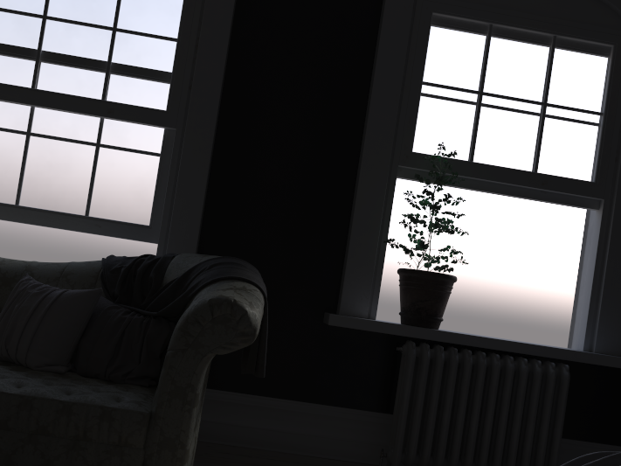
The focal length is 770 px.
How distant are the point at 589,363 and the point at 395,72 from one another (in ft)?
7.16

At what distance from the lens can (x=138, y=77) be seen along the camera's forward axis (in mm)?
4862

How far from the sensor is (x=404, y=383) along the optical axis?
458cm

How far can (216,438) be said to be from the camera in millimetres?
4784

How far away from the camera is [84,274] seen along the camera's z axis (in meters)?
4.19

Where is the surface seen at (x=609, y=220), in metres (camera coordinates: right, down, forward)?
(1.94, -0.08, 5.05)

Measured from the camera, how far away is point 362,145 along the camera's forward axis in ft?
16.4

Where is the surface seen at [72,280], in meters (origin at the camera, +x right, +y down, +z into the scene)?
(-1.29, 0.25, 4.17)

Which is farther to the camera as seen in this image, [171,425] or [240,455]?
[240,455]

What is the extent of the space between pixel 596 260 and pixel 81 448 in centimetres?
342

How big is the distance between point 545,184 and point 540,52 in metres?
0.87

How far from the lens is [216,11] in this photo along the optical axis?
4877 millimetres

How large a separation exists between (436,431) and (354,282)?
3.45 ft

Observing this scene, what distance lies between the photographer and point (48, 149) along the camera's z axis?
484 centimetres

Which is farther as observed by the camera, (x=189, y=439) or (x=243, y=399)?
(x=243, y=399)

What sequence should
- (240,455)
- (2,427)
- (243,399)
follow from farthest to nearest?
(243,399) → (240,455) → (2,427)

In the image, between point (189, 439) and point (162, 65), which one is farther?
point (162, 65)

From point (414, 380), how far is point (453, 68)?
78.9 inches

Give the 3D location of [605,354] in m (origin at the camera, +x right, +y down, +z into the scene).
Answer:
(1.89, 0.78, 4.94)

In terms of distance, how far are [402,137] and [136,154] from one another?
5.50ft

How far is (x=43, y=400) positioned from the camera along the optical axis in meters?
3.16

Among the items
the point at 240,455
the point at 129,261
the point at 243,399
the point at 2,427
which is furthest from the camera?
the point at 243,399

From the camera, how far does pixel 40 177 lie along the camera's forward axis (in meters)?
4.82
